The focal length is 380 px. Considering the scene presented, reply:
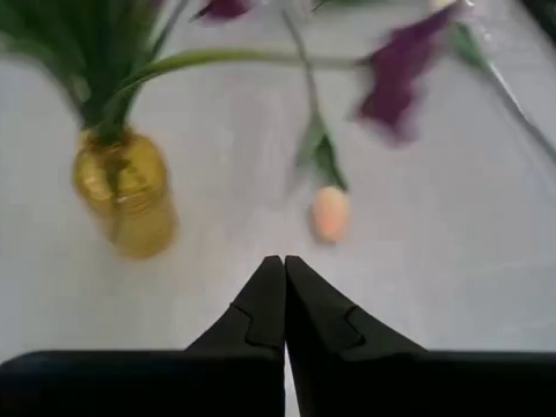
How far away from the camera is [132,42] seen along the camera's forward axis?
0.174m

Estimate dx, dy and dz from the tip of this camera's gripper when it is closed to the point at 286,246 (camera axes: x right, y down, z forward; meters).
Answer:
(0.006, 0.014, 0.228)

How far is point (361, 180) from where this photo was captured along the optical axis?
1.257 ft

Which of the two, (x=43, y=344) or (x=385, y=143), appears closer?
(x=43, y=344)

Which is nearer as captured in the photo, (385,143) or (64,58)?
(64,58)

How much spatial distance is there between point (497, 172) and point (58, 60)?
16.43 inches

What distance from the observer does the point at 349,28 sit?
1.634 ft

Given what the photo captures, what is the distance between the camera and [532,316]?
340mm

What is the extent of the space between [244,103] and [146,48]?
0.230 meters

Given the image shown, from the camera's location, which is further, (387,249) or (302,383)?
(387,249)

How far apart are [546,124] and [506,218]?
15.7 centimetres

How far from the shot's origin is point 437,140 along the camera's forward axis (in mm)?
423

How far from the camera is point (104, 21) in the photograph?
160 mm

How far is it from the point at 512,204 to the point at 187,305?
33.5 centimetres

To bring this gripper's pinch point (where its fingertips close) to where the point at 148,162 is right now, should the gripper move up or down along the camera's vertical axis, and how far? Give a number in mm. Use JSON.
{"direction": "up", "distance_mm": 50}

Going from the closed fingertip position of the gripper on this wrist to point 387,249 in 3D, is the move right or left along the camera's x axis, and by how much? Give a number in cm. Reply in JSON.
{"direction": "right", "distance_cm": 9.7}

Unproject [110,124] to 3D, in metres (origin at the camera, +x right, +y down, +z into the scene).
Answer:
(-0.096, -0.048, 0.207)

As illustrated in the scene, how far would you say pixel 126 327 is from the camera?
0.929ft

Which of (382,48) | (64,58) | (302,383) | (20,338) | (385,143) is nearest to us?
(302,383)

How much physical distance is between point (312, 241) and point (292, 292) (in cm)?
26.2

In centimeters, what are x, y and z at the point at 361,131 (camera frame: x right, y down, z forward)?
(9.0, -8.3, 41.4)

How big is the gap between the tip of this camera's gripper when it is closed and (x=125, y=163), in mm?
164

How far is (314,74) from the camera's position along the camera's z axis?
1.467ft

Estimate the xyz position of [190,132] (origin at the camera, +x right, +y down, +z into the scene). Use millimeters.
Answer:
(-91, -78, 382)

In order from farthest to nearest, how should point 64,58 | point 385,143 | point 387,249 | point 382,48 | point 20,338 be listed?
point 382,48 > point 385,143 > point 387,249 > point 20,338 > point 64,58

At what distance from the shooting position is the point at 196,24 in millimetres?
463

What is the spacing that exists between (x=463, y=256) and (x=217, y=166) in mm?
247
